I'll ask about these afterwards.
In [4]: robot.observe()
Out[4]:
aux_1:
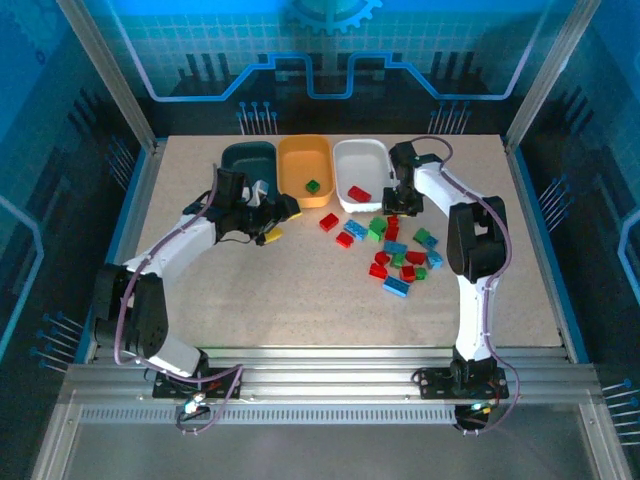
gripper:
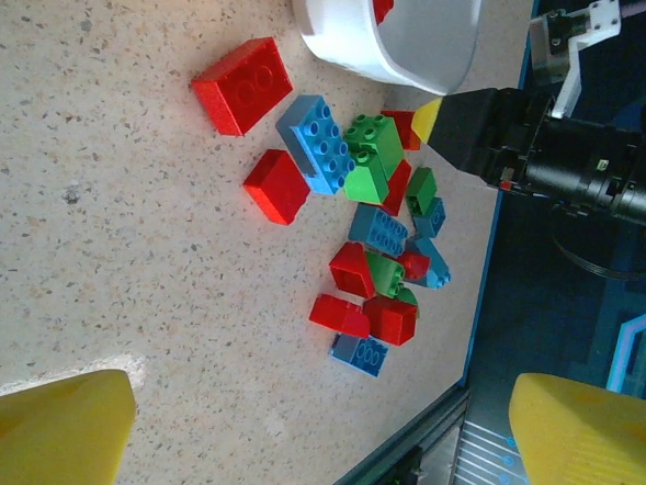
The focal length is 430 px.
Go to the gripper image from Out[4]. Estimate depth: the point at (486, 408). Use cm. About 77.5 cm.
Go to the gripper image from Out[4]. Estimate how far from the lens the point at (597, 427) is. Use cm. About 6.7 cm.
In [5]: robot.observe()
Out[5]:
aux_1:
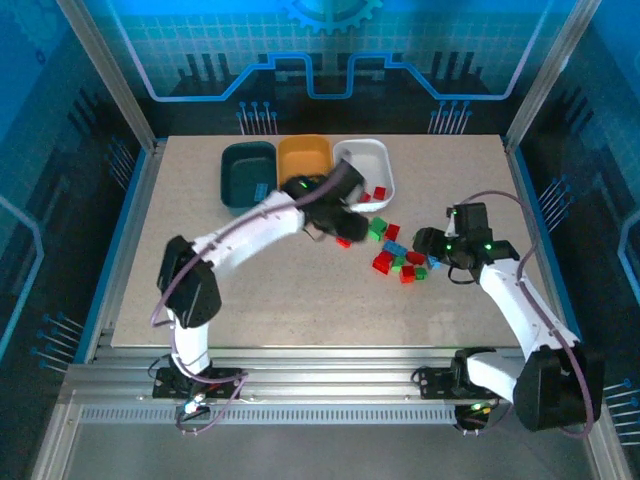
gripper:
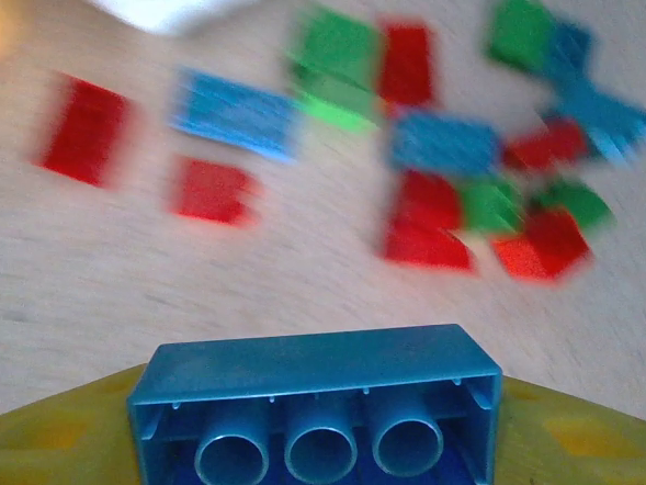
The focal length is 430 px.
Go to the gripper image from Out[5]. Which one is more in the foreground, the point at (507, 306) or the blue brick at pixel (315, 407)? The blue brick at pixel (315, 407).
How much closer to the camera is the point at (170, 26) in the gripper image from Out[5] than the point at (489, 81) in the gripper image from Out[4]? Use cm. 34.5 cm.
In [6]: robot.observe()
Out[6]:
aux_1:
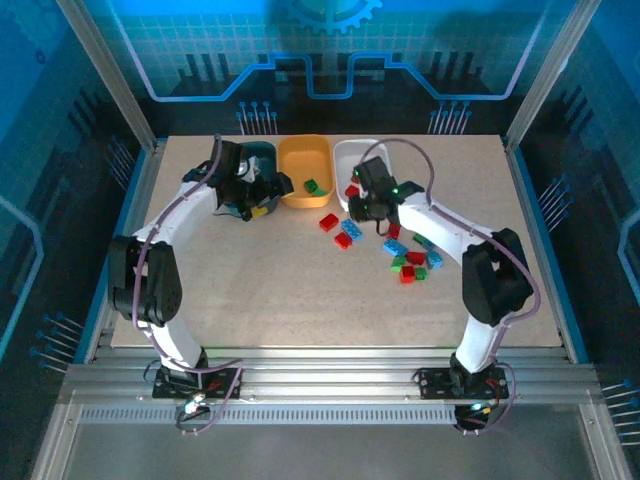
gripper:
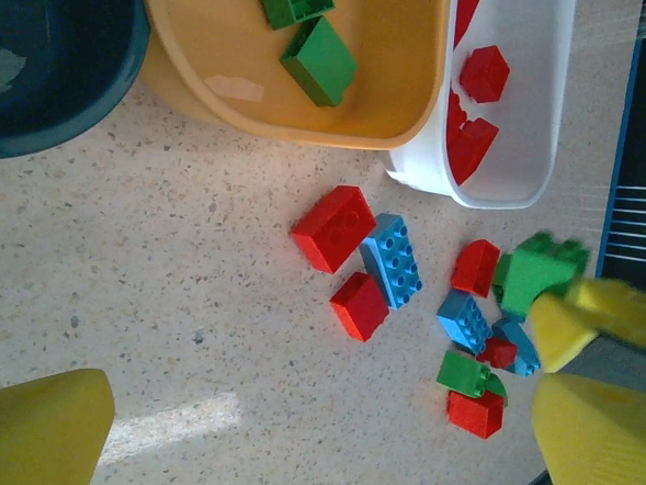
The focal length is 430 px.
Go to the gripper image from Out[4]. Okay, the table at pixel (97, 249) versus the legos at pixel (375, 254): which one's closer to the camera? The table.
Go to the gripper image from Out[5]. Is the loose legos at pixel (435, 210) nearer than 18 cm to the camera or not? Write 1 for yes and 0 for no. 0
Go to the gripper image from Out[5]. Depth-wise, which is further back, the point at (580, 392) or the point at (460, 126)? The point at (580, 392).
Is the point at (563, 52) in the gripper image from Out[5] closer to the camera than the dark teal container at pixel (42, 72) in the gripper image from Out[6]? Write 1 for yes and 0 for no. 0
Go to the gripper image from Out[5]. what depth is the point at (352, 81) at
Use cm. About 22.5 cm.
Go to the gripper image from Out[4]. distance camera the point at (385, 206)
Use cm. About 36.3 cm.
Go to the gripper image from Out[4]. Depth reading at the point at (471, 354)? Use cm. About 78.3 cm.
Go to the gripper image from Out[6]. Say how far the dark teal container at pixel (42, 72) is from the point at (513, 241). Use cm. About 44.2 cm.
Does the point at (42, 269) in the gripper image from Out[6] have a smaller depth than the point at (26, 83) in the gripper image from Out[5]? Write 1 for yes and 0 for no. 1
